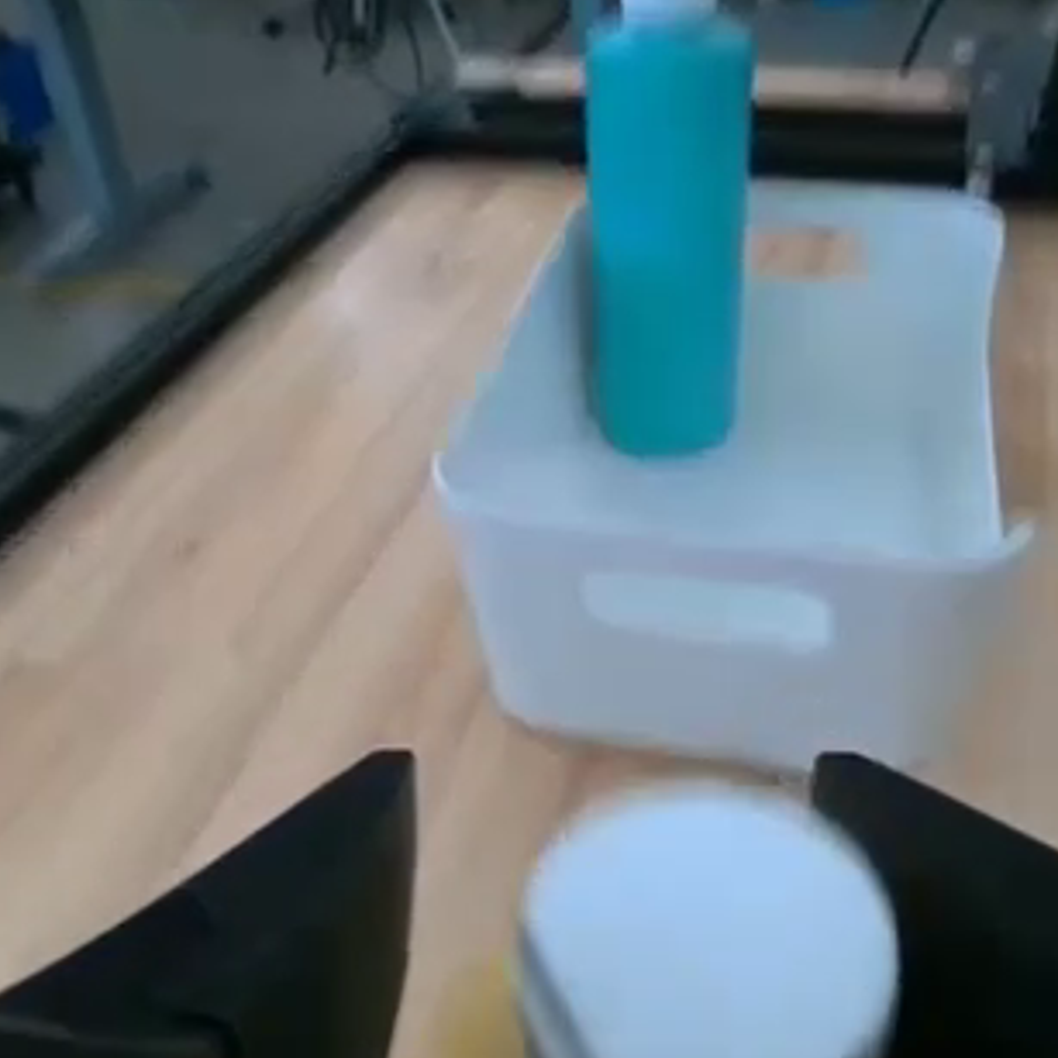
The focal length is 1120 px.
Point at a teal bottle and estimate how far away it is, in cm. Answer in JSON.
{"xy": [673, 49], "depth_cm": 30.8}
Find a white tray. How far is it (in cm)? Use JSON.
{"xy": [742, 601], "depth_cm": 25.2}
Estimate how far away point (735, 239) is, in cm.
35.1
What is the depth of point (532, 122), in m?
0.635
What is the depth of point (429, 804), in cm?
29.6
